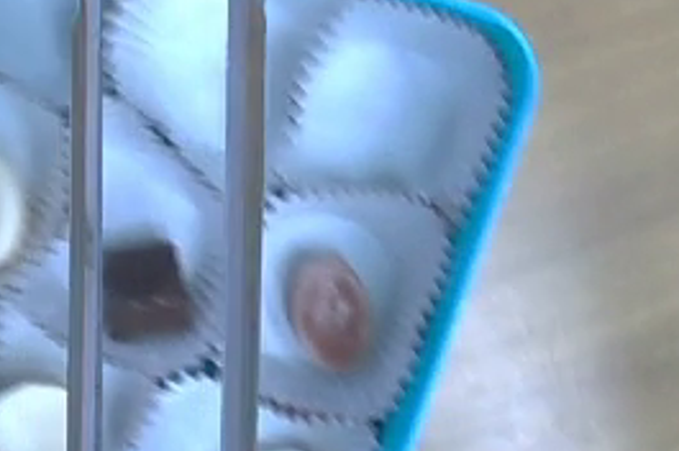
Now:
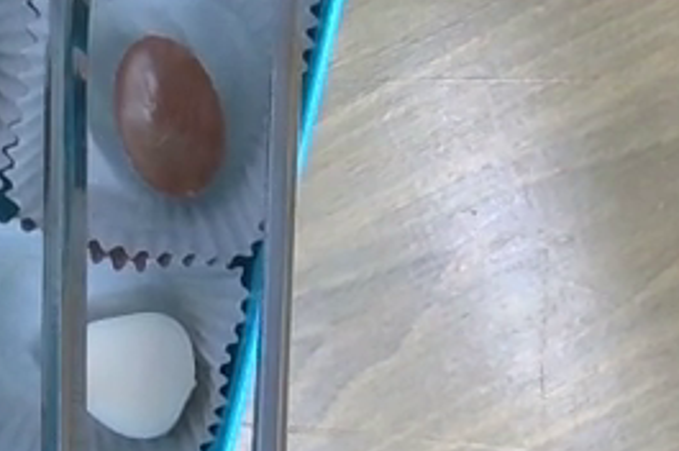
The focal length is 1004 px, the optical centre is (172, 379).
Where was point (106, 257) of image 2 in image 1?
[275, 409]
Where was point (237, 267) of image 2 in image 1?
[372, 427]
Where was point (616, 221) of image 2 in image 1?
[643, 409]
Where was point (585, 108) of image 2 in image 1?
[625, 325]
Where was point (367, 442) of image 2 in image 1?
out of view
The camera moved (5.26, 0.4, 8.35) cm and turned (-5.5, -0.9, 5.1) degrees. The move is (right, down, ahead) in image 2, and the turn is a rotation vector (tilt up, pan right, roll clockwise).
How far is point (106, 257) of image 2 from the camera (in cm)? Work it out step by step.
Same point in image 1: (275, 409)
Lens distortion: small
Without the rotation = (275, 409) rotated by (5.5, 0.9, -5.1) degrees = (289, 303)
Disparity in x = 289 - 106 = 183 px
Pixels from centre = 289 - 172 = 117 px
Depth = (focal length · move right - pixels from centre · move ahead) / disparity = (1004 · 5.26 - 117 · 8.35) / 183 = (5281.04 - 976.95) / 183 = 4304.09 / 183 = 23.5 cm
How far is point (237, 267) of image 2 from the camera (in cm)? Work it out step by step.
Same point in image 1: (372, 427)
Lens distortion: small
Without the rotation = (372, 427) rotated by (5.5, 0.9, -5.1) degrees = (388, 312)
Disparity in x = 388 - 237 = 151 px
Pixels from centre = 388 - 172 = 216 px
Depth = (focal length · move right - pixels from centre · move ahead) / disparity = (1004 · 5.26 - 216 · 8.35) / 151 = (5281.04 - 1803.6) / 151 = 3477.44 / 151 = 23.0 cm
